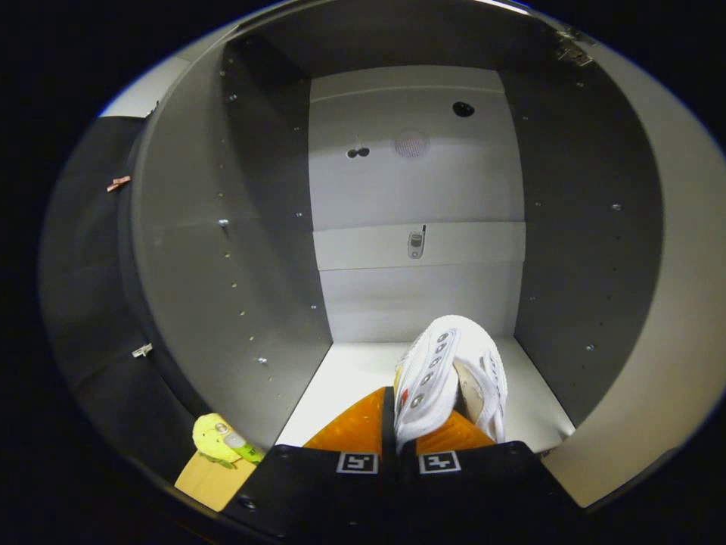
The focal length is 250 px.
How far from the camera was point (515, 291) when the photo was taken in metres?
0.350

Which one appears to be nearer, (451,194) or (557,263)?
(557,263)

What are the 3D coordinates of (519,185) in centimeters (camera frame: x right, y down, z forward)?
(23.5, -16.0, 30.4)

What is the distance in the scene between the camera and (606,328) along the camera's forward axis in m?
0.133

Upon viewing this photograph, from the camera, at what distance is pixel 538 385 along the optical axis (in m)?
0.235

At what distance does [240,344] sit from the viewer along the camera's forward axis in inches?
8.18

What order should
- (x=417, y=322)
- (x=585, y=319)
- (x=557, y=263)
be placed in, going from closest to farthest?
1. (x=585, y=319)
2. (x=557, y=263)
3. (x=417, y=322)

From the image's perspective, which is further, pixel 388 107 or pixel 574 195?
pixel 388 107

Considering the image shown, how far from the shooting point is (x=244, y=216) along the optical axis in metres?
0.234

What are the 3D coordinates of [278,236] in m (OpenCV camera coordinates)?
(-0.108, -0.052, 0.300)

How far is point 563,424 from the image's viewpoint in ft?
0.507

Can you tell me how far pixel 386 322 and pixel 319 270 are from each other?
149 mm

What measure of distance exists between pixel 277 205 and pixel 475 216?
27.9cm

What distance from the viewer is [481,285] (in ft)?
1.183

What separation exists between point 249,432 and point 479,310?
0.382 m

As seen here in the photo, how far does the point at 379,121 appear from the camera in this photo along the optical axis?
1.064 feet

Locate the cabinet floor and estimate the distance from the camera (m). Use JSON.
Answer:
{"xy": [356, 379], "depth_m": 0.323}

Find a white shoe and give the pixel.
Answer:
(448, 375)

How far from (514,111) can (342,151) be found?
11.35 inches
